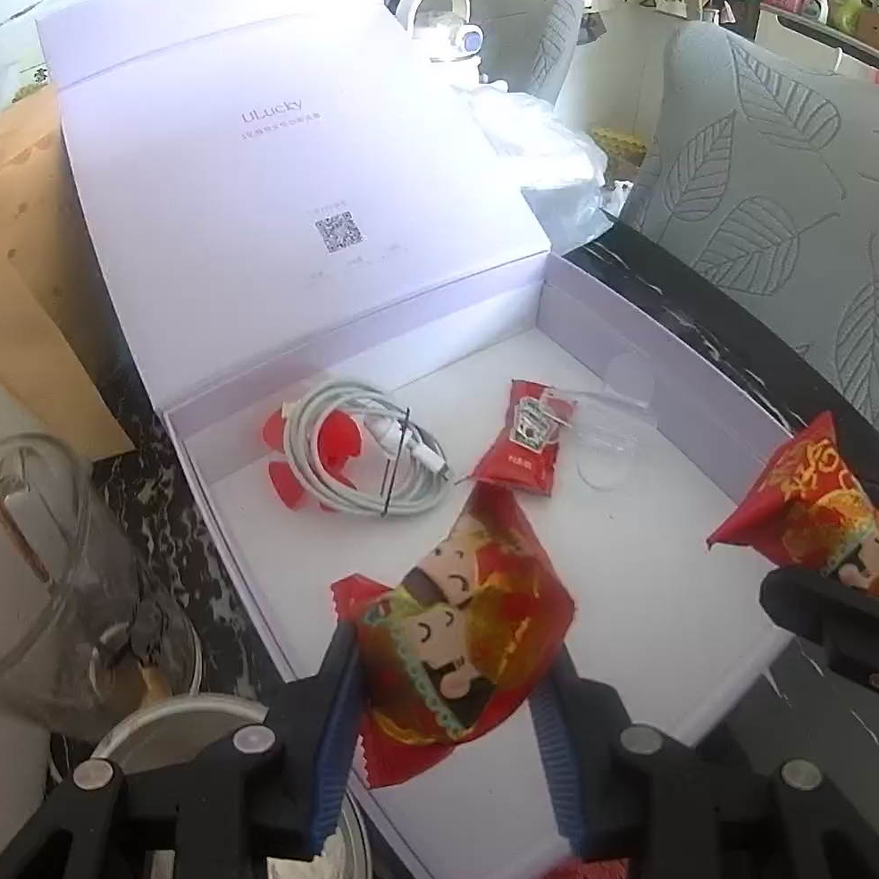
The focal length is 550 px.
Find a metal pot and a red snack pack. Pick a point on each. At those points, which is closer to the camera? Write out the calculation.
Metal pot: pixel (166, 732), depth ≈ 14.7 cm
Red snack pack: pixel (455, 644), depth ≈ 9.6 cm
Comparison: 9.6 < 14.7
Closer: red snack pack
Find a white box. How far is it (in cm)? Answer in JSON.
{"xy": [449, 301], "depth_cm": 26.9}
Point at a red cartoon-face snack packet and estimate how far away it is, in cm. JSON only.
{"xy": [807, 511], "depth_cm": 10.5}
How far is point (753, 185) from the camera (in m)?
0.406
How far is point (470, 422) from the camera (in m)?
0.280
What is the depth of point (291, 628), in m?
0.215
